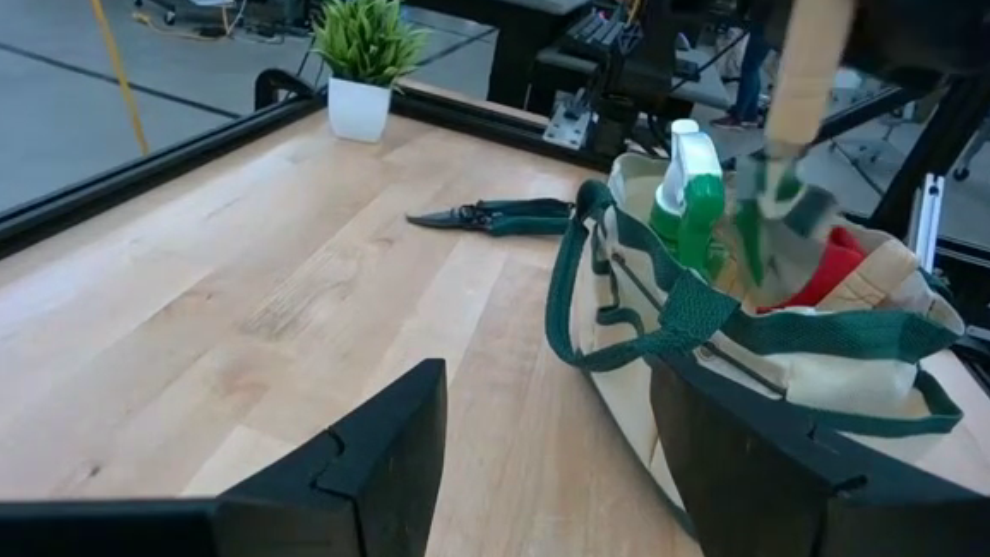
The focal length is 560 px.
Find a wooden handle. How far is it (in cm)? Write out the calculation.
Position in the image: (823, 12)
Edges: (785, 47), (839, 62)
Apparent size = √((839 − 785)² + (62 − 47)²) = 56 px
True size ≈ 1.8 cm
Depth = focal length × true size ÷ apparent size = 560 × 1.8 ÷ 56 = 18.0 cm
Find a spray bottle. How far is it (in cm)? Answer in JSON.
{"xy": [689, 197], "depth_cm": 22.2}
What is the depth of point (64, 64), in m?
2.940
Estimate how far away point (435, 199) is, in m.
0.556
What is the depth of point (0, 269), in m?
0.346
